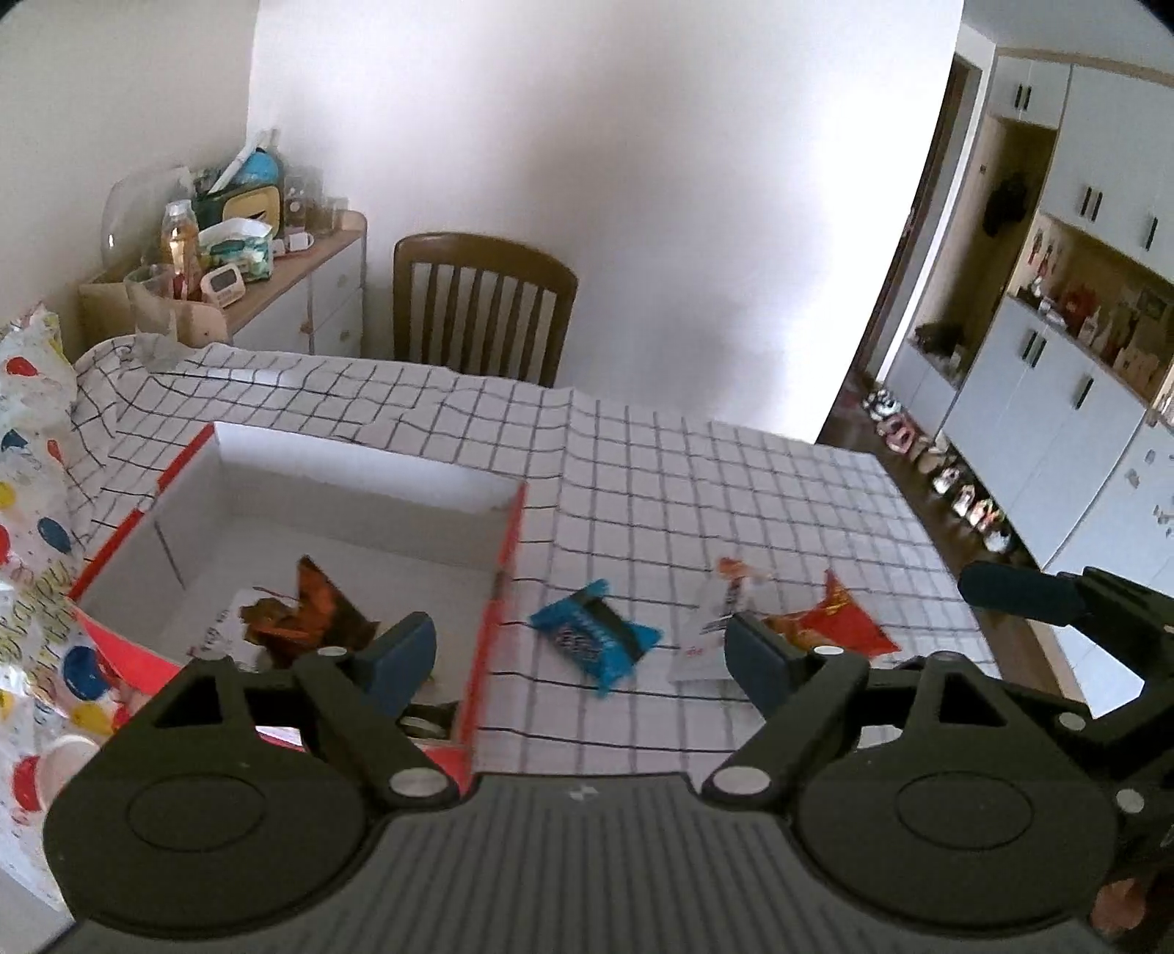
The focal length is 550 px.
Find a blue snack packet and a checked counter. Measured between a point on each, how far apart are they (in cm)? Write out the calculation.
Blue snack packet: at (593, 635), depth ~ 39.2 cm
Checked counter: at (733, 500), depth ~ 60.4 cm
Difference across the image ~ 18.8 cm
Depth difference = 60.4 - 39.2 = 21.2 cm
Distance = sqrt(difference across the image**2 + depth difference**2) = sqrt(18.8**2 + 21.2**2) = 28.3 cm
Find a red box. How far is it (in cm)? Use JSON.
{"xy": [506, 558], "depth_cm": 34.1}
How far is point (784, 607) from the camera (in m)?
0.488
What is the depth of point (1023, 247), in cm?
173.7
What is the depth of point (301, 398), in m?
0.599
